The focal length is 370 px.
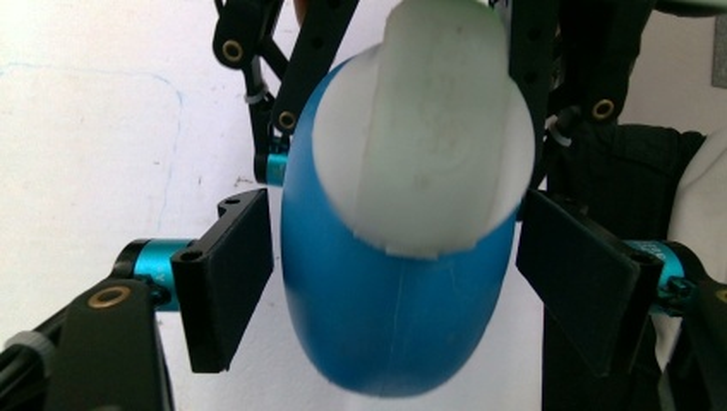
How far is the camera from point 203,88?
30.5 centimetres

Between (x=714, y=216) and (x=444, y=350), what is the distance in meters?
0.357

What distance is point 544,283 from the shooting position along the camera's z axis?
97 mm

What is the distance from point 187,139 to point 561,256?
0.290 m

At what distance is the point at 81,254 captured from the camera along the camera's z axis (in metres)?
0.286

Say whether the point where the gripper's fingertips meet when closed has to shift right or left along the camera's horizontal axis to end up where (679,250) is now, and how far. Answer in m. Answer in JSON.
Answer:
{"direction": "right", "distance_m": 0.059}

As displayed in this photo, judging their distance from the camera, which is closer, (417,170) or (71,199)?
(417,170)

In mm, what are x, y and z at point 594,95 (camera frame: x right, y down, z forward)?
(77, -37, 124)

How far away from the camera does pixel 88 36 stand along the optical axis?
31.3 cm

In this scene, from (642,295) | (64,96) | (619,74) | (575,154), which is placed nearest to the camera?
(642,295)

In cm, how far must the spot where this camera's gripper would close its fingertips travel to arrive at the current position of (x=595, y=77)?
8.0

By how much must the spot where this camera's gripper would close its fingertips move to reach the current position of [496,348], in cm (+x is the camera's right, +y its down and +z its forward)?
(8.8, 10.3, 16.2)

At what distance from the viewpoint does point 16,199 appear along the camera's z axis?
29.3 centimetres

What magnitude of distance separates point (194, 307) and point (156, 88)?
0.295 meters

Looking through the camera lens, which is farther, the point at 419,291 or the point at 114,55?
the point at 114,55

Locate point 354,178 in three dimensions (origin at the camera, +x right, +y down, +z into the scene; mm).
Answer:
(-2, -5, 76)

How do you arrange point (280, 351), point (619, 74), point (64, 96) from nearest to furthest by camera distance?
point (619, 74) < point (280, 351) < point (64, 96)

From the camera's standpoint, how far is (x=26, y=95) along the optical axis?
30.5 centimetres

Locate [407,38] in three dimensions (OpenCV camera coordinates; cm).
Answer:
(0.8, -3.2, 7.2)

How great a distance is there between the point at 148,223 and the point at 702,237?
462 millimetres

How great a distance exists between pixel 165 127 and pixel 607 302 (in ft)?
1.048

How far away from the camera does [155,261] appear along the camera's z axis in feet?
0.255

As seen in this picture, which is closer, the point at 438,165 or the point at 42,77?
the point at 438,165

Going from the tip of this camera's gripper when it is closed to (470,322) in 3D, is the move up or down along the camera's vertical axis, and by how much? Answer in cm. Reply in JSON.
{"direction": "down", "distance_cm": 2.7}

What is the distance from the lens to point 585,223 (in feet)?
0.278

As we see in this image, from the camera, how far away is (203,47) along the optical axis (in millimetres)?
311
